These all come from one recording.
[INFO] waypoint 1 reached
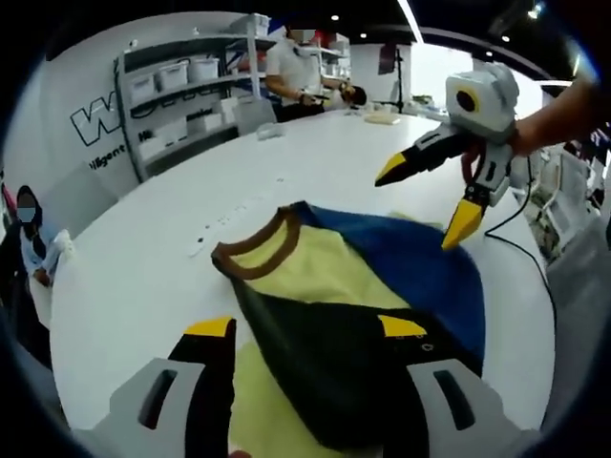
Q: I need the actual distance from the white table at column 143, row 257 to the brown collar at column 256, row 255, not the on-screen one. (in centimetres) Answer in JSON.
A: {"estimate_cm": 22.7}
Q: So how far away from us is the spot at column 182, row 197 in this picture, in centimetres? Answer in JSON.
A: {"estimate_cm": 43.7}
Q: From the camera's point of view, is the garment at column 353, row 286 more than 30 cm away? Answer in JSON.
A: {"estimate": false}
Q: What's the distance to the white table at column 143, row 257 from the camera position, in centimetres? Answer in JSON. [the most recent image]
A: {"estimate_cm": 26.9}
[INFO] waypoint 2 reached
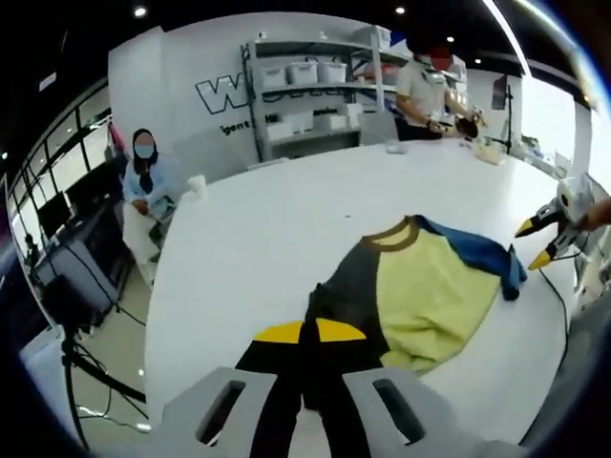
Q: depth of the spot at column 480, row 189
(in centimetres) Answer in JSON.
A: {"estimate_cm": 53.3}
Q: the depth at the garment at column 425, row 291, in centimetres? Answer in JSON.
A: {"estimate_cm": 26.0}
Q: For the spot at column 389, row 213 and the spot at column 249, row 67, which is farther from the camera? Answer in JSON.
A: {"estimate": "spot at column 249, row 67"}
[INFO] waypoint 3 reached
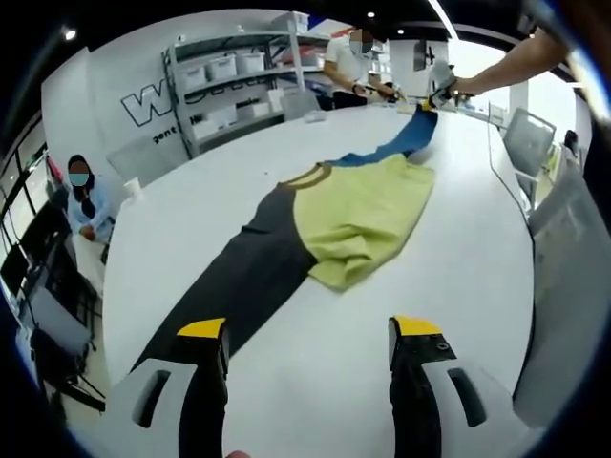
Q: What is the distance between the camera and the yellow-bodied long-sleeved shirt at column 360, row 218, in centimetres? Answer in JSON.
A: {"estimate_cm": 29.4}
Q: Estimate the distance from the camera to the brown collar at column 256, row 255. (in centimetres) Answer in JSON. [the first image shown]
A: {"estimate_cm": 25.8}
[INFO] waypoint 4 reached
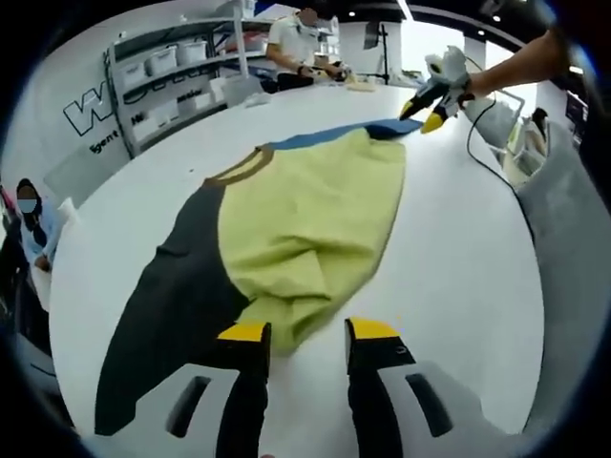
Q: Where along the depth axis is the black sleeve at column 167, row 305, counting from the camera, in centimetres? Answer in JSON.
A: {"estimate_cm": 13.9}
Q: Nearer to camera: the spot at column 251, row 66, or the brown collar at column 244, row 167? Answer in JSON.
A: {"estimate": "brown collar at column 244, row 167"}
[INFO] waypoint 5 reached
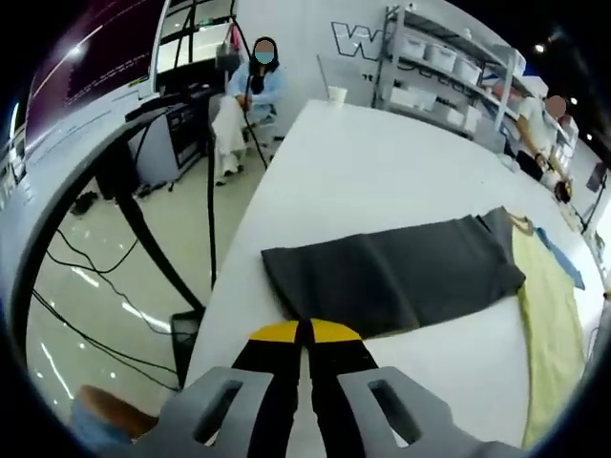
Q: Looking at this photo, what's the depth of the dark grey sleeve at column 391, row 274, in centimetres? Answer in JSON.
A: {"estimate_cm": 15.4}
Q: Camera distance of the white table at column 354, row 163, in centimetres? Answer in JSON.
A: {"estimate_cm": 29.8}
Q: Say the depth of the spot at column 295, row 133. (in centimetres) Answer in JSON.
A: {"estimate_cm": 38.1}
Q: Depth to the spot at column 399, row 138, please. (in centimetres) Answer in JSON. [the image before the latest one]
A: {"estimate_cm": 37.3}
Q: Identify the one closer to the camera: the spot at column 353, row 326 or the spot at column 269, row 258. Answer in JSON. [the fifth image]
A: {"estimate": "spot at column 353, row 326"}
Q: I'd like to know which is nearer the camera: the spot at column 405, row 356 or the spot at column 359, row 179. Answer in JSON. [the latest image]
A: {"estimate": "spot at column 405, row 356"}
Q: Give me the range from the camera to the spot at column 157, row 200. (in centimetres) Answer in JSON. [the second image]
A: {"estimate_cm": 132.4}
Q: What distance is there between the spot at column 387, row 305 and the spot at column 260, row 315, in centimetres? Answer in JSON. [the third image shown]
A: {"estimate_cm": 13.3}
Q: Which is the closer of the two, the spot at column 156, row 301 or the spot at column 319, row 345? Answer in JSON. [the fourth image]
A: {"estimate": "spot at column 319, row 345"}
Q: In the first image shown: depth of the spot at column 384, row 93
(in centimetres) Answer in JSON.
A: {"estimate_cm": 377.9}
